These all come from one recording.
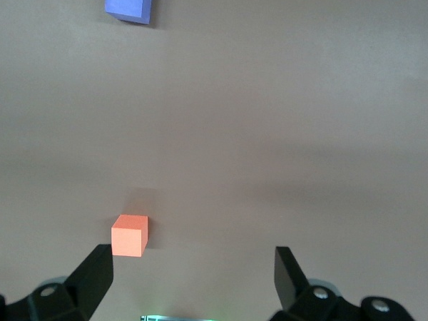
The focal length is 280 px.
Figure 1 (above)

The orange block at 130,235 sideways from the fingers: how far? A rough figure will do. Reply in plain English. For the fingers to line up with the orange block at 130,235, the hand should shift 0.16 meters to the left.
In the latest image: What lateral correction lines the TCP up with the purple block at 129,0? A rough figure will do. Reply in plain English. Seen from the wrist camera, the purple block at 129,0 is offset from the fingertips by 0.12 meters to the left.
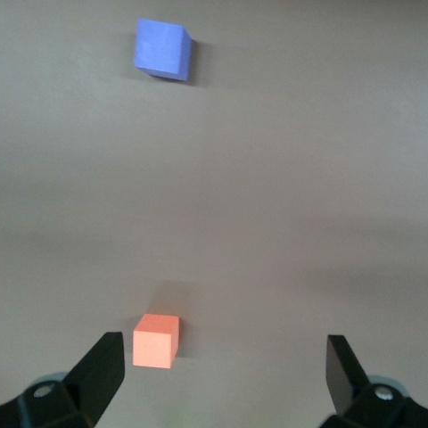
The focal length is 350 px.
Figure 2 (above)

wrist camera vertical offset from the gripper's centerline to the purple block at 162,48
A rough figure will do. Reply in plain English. Measured in the wrist cam image, the purple block at 162,48's vertical distance from the end effector's aim line is 0.25 meters up.
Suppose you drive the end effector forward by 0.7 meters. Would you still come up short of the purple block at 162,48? no
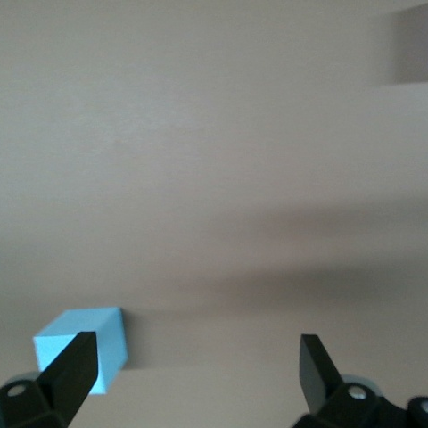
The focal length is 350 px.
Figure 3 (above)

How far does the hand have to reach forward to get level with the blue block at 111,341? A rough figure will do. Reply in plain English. Ignoring sideways offset, the blue block at 111,341 is ahead of the fingertips along the gripper's axis by 0.17 meters.
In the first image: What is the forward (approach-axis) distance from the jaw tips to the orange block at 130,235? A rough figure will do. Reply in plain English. The forward distance from the fingertips along the gripper's pointing direction to the orange block at 130,235 is 0.38 meters.
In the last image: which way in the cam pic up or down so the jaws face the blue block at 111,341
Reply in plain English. To point right at the blue block at 111,341, the image-frame shift for the gripper is down.
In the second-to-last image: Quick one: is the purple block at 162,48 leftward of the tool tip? yes
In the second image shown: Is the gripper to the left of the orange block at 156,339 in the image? no
